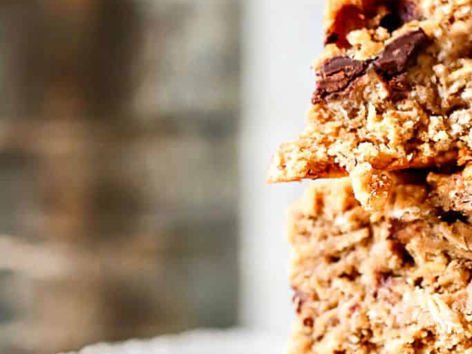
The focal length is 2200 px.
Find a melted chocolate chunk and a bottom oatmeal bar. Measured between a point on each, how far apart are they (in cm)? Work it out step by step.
Melted chocolate chunk: at (372, 16), depth ≈ 41.2 cm
Bottom oatmeal bar: at (460, 275), depth ≈ 40.6 cm
Gap across the image ≈ 5.1 cm
Depth gap = 41.2 - 40.6 = 0.6 cm
Straight-line distance = √(gap across the image² + depth gap²) = √(5.1² + 0.6²) = 5.1 cm
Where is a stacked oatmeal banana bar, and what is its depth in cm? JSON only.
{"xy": [458, 186], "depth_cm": 40.2}
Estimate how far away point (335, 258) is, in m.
0.43
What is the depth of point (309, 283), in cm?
42.7
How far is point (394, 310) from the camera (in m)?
0.41
